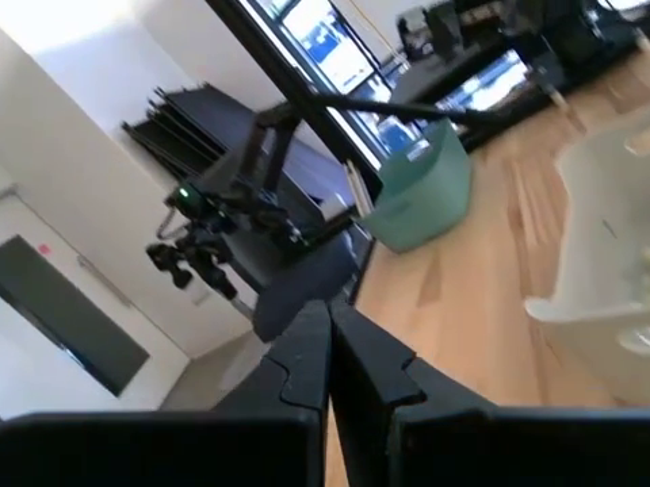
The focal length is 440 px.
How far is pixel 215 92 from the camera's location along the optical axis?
3.261 m

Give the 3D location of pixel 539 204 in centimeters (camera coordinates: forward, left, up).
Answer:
(47.8, -22.3, 4.0)

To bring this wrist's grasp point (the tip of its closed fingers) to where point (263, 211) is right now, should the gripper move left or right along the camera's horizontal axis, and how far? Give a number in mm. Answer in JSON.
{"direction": "left", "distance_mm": 133}

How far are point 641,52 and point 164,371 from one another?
3.749 meters

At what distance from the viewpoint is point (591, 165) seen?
1.197 feet

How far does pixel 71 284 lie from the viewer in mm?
3384

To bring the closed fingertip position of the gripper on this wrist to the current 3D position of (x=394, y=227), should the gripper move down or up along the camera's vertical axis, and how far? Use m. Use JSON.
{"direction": "up", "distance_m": 0.039}

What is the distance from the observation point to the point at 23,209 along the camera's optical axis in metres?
3.322

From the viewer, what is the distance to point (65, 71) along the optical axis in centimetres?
270.5

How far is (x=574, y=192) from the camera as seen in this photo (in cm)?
34.6

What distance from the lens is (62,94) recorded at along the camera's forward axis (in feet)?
8.913

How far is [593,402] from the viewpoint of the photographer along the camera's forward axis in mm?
273

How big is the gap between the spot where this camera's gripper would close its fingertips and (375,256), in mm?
567

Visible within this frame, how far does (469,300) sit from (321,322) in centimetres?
36.9

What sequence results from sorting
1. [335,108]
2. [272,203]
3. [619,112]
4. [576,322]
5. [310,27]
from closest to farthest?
[576,322] < [619,112] < [335,108] < [272,203] < [310,27]

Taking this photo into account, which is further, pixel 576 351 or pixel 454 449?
pixel 576 351

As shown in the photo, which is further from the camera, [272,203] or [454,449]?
[272,203]

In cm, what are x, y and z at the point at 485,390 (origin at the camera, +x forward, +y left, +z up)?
(33.4, -11.7, -10.8)

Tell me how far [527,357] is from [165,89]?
3390 millimetres

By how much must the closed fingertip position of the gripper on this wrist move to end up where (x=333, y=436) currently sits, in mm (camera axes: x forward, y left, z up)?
(301, -6, -161)

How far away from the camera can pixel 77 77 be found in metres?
2.749

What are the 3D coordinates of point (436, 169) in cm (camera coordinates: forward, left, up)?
(54.2, -13.3, 8.9)

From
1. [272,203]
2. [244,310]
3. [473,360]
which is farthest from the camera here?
[244,310]

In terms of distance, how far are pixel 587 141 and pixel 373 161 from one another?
1.474 ft

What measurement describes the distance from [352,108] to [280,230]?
312 millimetres

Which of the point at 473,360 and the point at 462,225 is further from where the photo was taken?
the point at 462,225

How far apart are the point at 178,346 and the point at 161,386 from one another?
357 millimetres
